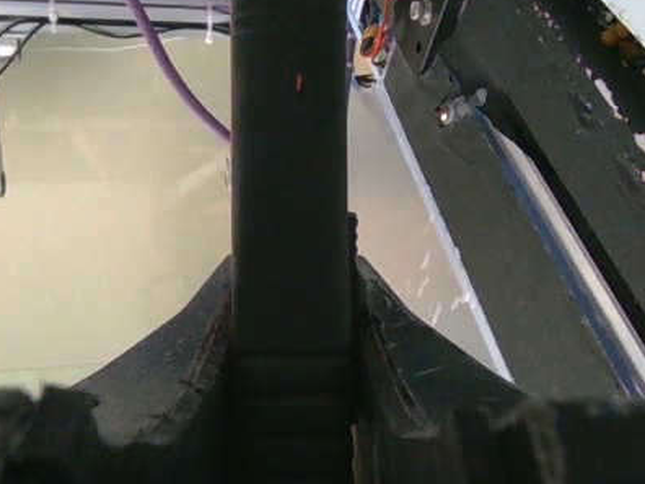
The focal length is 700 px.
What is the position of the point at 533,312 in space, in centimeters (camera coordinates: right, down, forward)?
(8.4, 2.7, 28.6)

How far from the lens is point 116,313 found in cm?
111.8

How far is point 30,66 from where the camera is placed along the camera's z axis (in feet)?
2.549

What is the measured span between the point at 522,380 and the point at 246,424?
0.222m

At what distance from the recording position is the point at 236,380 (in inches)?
3.90

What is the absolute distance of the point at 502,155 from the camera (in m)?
0.301

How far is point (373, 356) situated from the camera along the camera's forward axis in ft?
0.311

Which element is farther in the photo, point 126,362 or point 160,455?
point 126,362

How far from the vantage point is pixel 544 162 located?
28.1 centimetres

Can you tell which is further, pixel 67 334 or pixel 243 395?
pixel 67 334

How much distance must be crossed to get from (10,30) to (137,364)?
70.4cm

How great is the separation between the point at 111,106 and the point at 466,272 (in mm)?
642

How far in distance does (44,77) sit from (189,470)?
0.818 metres

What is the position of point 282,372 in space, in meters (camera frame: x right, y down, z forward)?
(-0.006, 0.018, 0.099)

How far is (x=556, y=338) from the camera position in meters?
0.273

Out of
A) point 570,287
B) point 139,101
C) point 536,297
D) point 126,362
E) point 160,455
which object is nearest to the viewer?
point 160,455

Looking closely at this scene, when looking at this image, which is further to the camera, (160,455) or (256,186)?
(256,186)

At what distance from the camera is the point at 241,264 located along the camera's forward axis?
0.328 ft

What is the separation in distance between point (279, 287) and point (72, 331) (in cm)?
111.6

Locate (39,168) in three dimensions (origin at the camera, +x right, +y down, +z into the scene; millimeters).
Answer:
(-373, -97, 906)

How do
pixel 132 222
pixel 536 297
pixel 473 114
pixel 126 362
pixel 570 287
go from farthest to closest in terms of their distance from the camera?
pixel 132 222, pixel 473 114, pixel 536 297, pixel 570 287, pixel 126 362

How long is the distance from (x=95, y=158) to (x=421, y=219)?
0.645m

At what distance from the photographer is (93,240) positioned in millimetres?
1006
